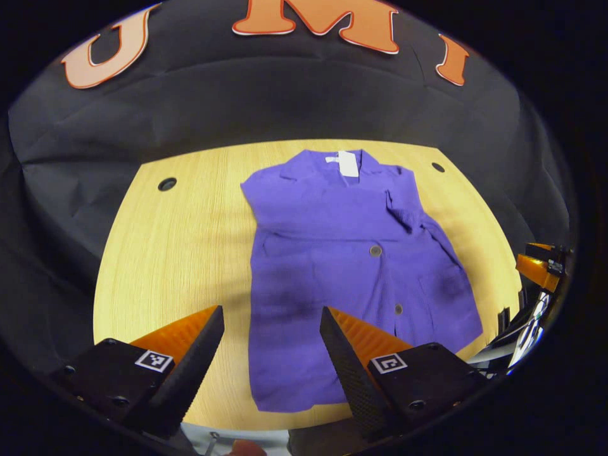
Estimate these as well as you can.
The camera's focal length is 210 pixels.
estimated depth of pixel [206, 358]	83 millimeters.
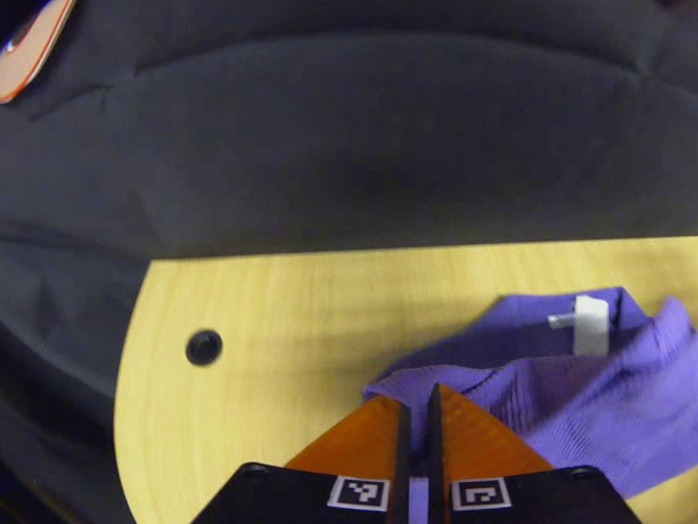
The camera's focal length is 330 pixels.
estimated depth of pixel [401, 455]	85 millimeters.
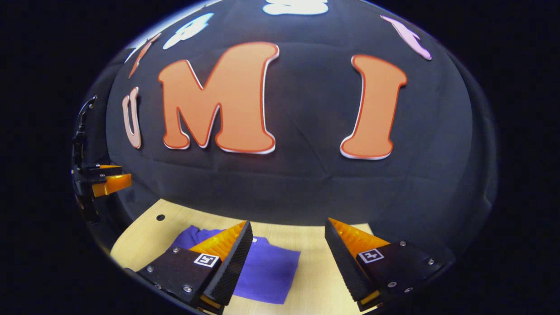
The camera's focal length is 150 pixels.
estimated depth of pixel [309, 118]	230 millimeters.
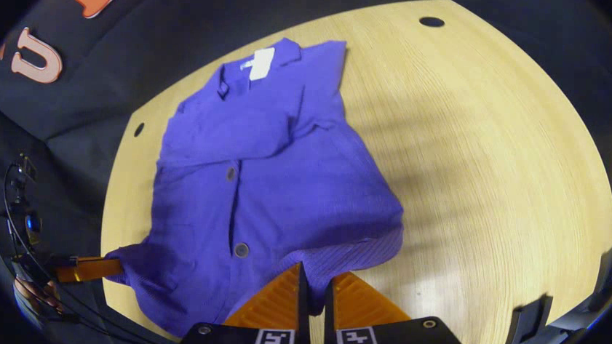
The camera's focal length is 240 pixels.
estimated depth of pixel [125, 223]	441 millimeters.
